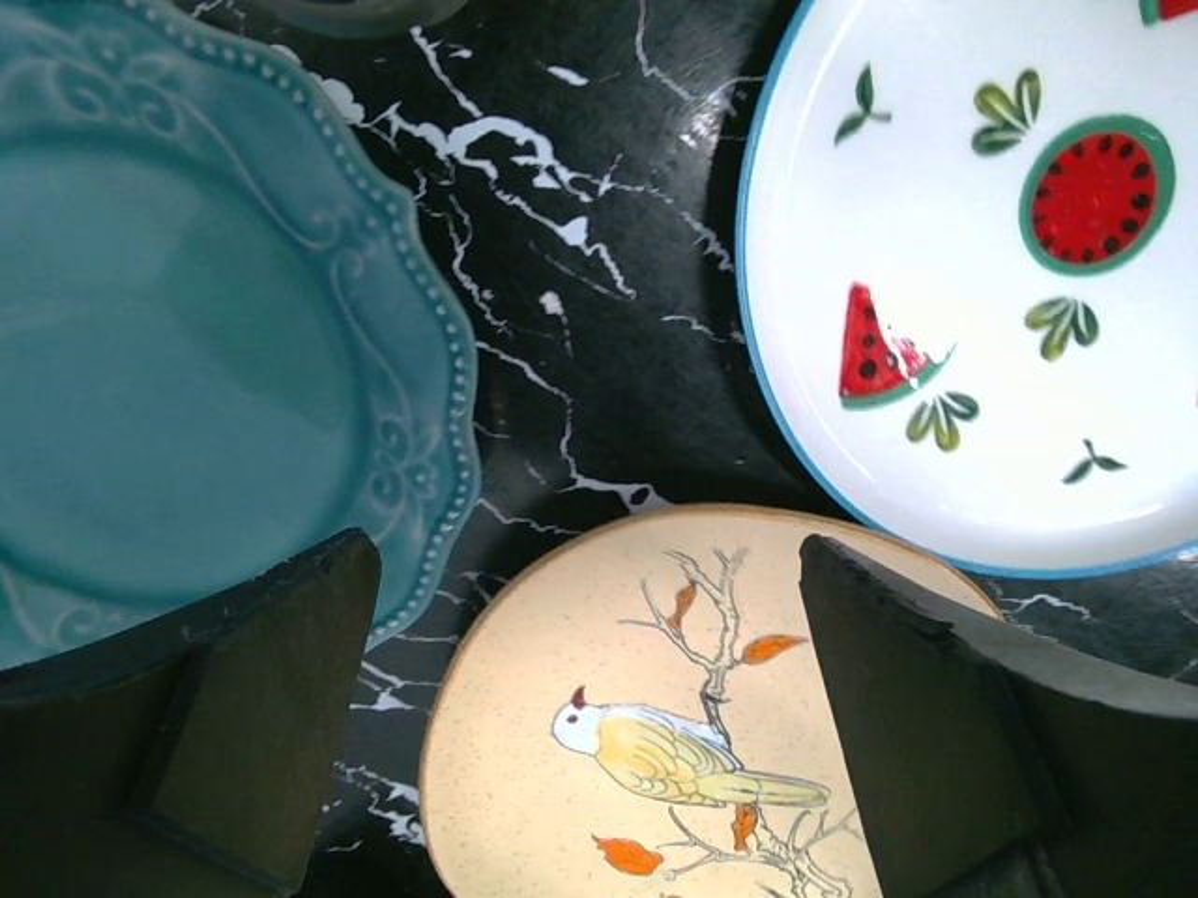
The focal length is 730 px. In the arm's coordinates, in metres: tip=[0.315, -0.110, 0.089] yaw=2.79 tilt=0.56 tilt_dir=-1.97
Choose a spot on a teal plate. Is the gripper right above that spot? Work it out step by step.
Teal plate: at (238, 363)
Where the gripper would land: (588, 440)
Offset right in the image: about -0.099 m
Offset up in the image: about 0.024 m
Image right, in the arm's axes = (cos(yaw), sin(yaw)) = (cos(2.79), sin(2.79)) = (-0.939, 0.344)
Image up, in the arm's axes = (-sin(yaw), cos(yaw)) = (-0.344, -0.939)
Move = offset right * image right + offset up * image up = -0.099 * (-0.939, 0.344) + 0.024 * (-0.344, -0.939) = (0.085, -0.057) m
Target = tip + move = (0.315, -0.110) + (0.085, -0.057) = (0.400, -0.167) m
Length of the move = sqrt(0.085^2 + (-0.057)^2) = 0.102 m
Lined up (within 0.02 m)? 0.102 >= 0.02, so no
